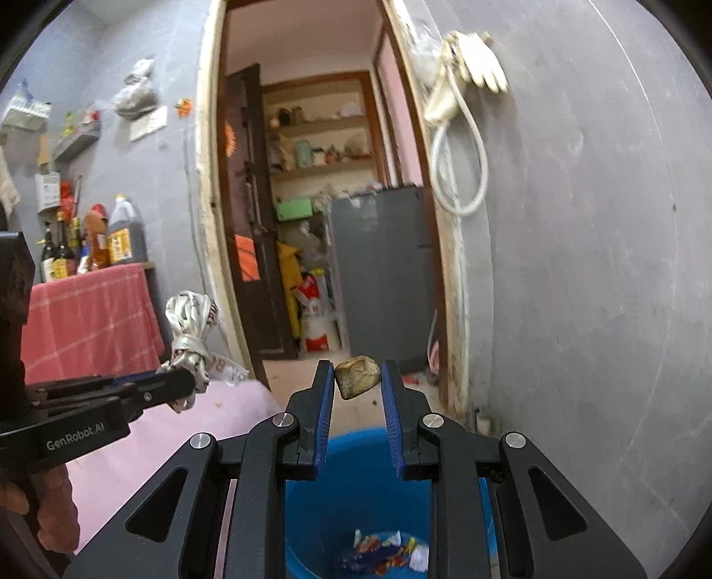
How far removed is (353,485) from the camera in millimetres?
354

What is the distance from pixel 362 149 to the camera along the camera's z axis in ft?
6.301

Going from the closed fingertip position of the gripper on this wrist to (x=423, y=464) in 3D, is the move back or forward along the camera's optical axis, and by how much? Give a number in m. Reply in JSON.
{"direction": "back", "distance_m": 0.065}

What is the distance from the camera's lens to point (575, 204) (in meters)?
0.375

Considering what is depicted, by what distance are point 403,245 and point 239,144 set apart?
1.190 m

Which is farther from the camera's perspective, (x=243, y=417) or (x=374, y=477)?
(x=374, y=477)

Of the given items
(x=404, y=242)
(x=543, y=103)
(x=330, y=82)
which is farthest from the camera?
(x=330, y=82)

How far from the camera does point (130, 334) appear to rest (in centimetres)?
55.9

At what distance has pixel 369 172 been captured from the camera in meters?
1.966

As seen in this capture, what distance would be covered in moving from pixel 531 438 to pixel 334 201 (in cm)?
109.2

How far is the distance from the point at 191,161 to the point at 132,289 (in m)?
0.423

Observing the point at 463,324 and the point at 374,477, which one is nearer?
the point at 374,477

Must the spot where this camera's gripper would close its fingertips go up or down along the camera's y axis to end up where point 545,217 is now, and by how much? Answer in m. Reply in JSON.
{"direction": "up", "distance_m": 0.211}

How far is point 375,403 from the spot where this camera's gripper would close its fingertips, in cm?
105.9

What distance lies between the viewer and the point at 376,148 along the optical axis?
1818 mm

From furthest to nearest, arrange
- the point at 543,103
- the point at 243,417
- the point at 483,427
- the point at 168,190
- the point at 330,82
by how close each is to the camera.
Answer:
the point at 330,82 > the point at 483,427 > the point at 168,190 > the point at 543,103 > the point at 243,417

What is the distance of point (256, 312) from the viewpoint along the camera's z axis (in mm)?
1570

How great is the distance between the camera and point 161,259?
0.713 meters

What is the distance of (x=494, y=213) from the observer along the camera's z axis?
69.3 centimetres

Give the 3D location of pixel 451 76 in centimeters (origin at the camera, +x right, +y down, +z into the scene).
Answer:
(25.8, -57.7, 50.8)

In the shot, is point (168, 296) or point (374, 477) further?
point (168, 296)

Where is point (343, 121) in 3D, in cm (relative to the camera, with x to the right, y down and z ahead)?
(-7.7, -136.0, 181.1)

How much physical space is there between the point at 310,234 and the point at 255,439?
1.725 meters

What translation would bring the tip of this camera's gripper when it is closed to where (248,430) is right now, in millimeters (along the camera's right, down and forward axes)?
(-129, 126, 159)

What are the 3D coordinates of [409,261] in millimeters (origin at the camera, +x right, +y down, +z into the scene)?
(242, -151, 1152)

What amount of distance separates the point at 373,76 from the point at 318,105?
51.2cm

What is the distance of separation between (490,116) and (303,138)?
1.707m
